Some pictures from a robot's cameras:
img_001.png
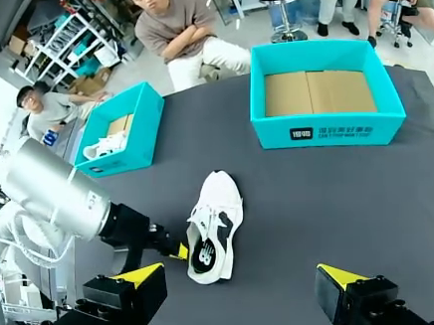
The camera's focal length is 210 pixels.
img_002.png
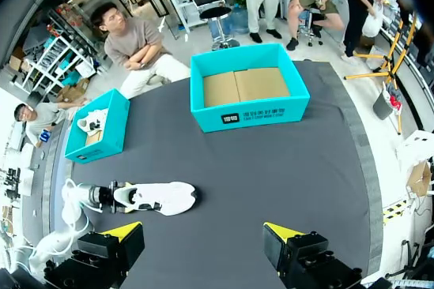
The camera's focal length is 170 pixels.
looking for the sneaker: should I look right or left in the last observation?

Right

